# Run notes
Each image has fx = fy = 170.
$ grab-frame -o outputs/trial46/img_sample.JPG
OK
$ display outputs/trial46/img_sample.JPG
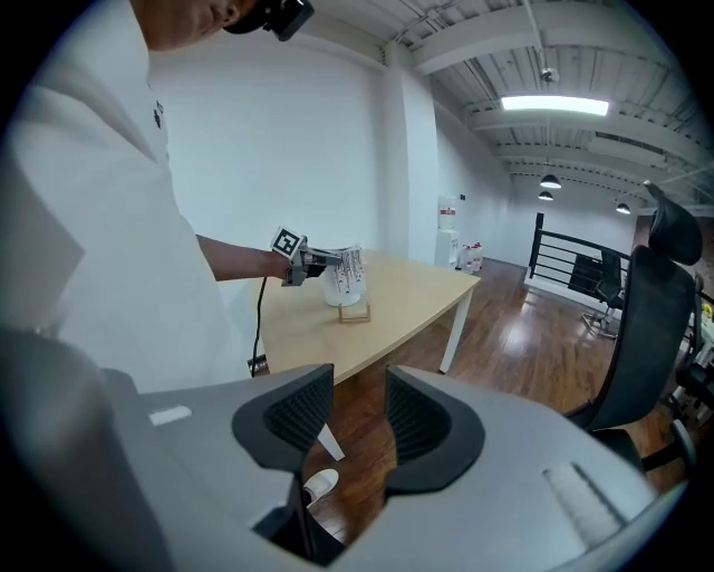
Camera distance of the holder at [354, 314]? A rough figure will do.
roughly 55 centimetres
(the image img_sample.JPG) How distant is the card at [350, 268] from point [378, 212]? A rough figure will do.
roughly 113 centimetres
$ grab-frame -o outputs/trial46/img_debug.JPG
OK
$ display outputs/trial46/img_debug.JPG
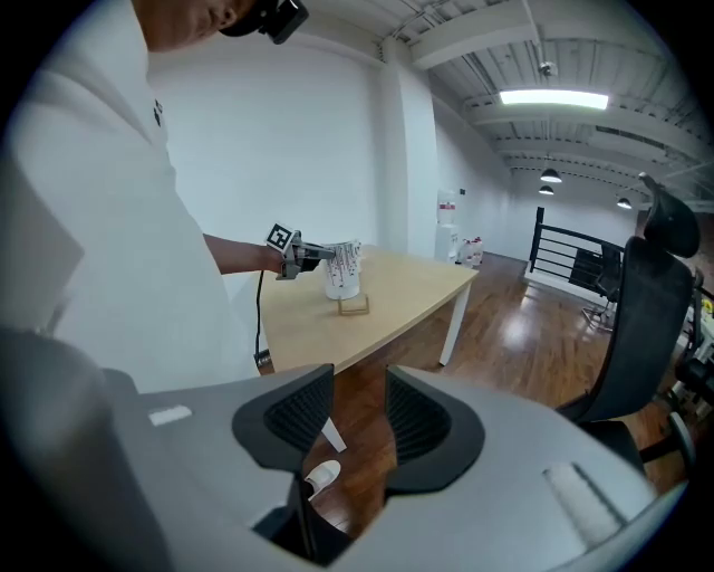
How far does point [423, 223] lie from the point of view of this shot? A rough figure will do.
roughly 150 centimetres
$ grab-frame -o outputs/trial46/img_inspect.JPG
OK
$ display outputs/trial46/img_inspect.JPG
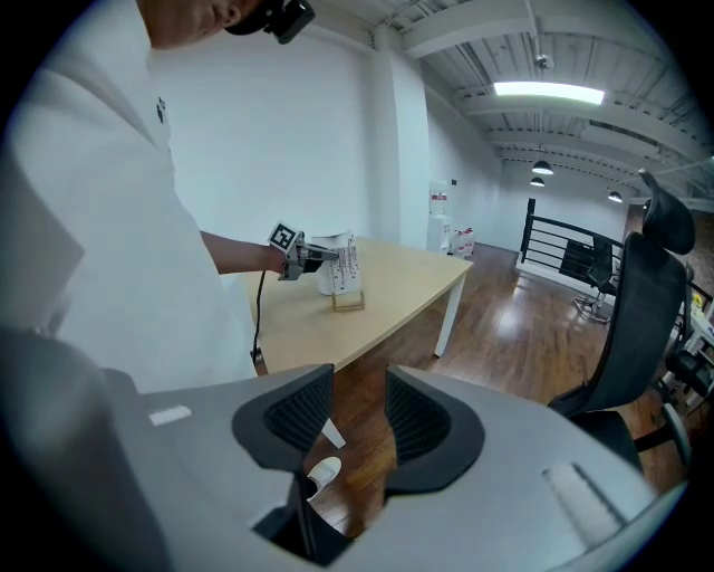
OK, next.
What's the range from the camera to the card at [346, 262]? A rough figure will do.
roughly 49 centimetres
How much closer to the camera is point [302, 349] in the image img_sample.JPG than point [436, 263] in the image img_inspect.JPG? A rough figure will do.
38 centimetres
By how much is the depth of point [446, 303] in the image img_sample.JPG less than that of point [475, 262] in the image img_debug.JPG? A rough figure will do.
191 centimetres
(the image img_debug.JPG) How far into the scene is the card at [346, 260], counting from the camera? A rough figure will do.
roughly 49 centimetres
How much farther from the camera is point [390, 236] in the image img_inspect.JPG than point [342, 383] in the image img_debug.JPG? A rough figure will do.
48 centimetres
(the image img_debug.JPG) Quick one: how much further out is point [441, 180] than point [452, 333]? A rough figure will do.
roughly 86 centimetres
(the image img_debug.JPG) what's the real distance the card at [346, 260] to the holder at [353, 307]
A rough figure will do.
roughly 17 centimetres
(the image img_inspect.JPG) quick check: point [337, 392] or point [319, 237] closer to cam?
point [319, 237]
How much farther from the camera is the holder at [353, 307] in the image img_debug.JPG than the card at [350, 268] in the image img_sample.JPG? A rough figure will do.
9 centimetres
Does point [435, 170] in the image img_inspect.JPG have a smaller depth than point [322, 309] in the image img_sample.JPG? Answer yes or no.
no
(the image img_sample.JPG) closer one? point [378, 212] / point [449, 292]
point [449, 292]
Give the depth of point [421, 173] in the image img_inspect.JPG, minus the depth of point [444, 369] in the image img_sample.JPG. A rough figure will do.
32 centimetres
